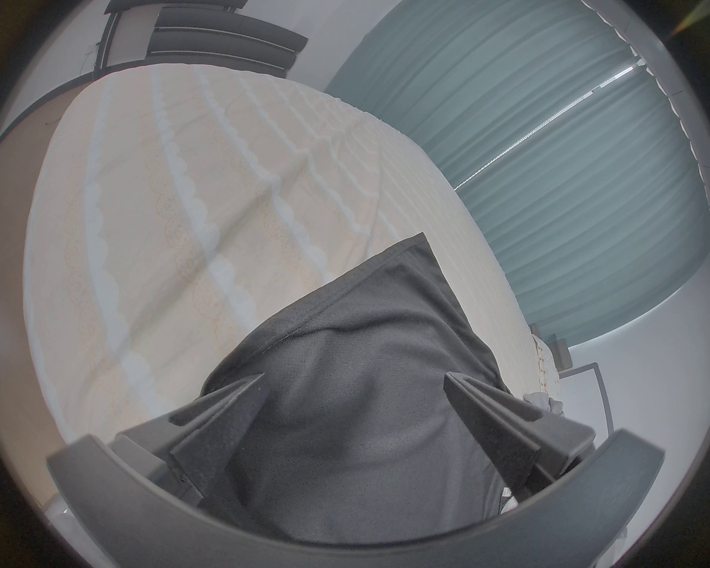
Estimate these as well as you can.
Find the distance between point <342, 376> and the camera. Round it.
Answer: approximately 13 cm
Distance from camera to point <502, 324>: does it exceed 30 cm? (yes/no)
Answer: yes
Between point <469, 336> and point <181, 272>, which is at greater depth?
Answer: point <469, 336>
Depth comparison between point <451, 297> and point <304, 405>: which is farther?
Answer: point <451, 297>
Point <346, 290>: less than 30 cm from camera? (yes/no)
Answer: yes
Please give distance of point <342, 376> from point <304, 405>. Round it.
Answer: approximately 4 cm
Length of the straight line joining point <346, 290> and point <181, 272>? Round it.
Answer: approximately 12 cm
